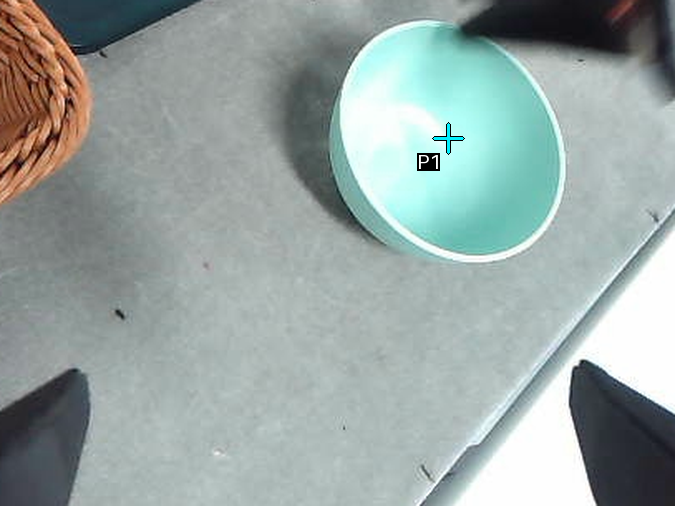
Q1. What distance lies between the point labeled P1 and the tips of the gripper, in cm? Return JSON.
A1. {"estimate_cm": 30.1}

